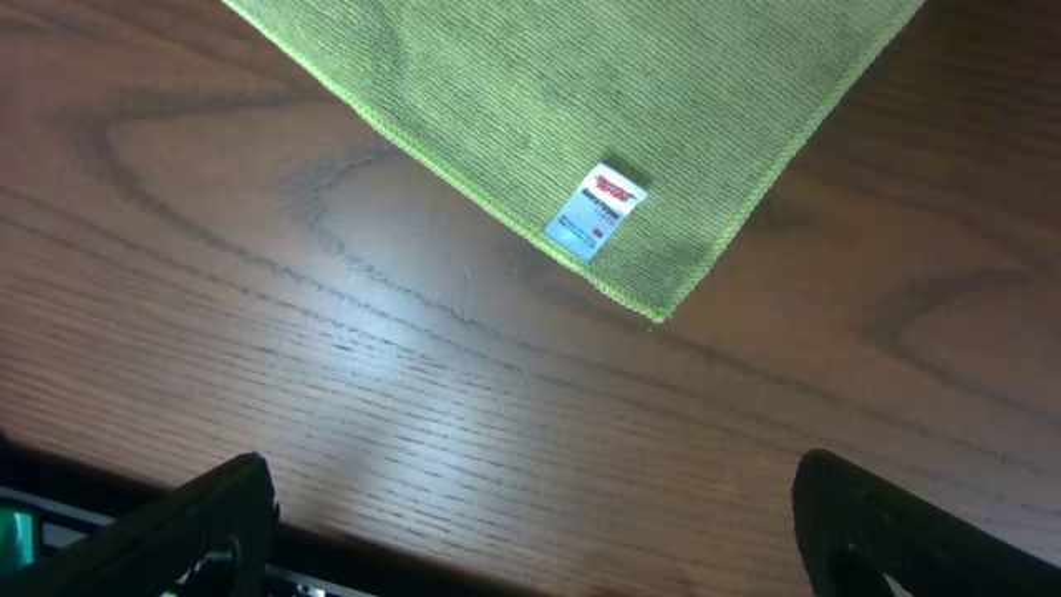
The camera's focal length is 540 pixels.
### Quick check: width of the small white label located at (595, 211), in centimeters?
~2.1 centimeters

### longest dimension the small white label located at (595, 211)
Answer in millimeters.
~35 millimeters

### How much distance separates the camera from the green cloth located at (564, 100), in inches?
~7.8 inches

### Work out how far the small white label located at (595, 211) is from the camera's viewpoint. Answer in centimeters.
~20.5 centimeters

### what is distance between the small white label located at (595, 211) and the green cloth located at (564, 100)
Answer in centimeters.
~4.3 centimeters

